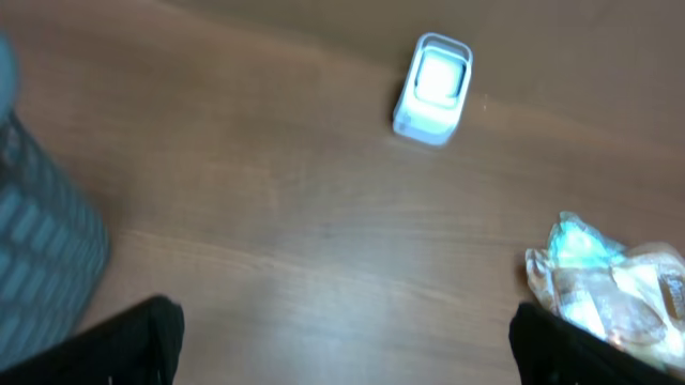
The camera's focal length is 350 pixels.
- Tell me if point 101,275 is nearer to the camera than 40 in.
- yep
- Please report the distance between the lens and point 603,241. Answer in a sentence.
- Point 603,241 appears at a camera distance of 516 mm.
